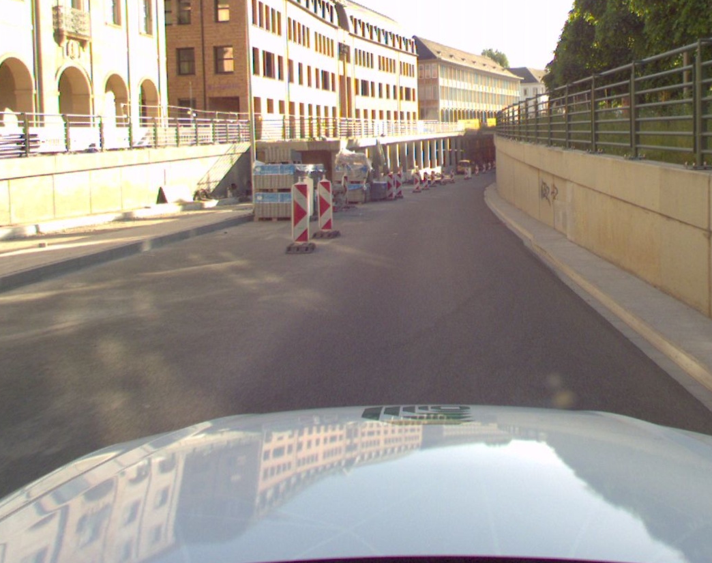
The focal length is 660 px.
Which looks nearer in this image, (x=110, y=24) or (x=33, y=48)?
(x=33, y=48)

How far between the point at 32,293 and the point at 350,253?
4.92m

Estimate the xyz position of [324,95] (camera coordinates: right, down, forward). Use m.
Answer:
(-3.35, -19.59, 68.89)

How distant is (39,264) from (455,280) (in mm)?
5822

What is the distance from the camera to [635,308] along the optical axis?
6095mm

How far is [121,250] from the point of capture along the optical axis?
38.4 feet

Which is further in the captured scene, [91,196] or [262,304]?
[91,196]

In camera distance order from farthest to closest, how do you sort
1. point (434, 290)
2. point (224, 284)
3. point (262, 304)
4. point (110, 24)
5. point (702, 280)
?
point (110, 24)
point (224, 284)
point (434, 290)
point (262, 304)
point (702, 280)

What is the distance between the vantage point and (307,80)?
62778 millimetres

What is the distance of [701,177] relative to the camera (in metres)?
5.53

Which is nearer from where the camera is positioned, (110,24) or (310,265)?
(310,265)

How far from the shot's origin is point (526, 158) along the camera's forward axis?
1674 cm

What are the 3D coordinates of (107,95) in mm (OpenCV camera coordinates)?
(-13882, -10295, 36960)

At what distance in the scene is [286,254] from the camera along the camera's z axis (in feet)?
37.5

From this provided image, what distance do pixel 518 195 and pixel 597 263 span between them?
11.6 meters

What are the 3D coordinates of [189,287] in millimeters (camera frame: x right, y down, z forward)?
(-2045, 34, 8585)

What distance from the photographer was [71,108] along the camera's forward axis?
33.8 meters

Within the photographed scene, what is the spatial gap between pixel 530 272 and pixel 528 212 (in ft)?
29.3

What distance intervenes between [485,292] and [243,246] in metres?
6.23

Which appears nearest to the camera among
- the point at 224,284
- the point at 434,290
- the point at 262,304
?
the point at 262,304

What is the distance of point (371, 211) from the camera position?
22022mm

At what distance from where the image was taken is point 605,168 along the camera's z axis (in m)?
8.64

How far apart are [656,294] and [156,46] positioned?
116 feet
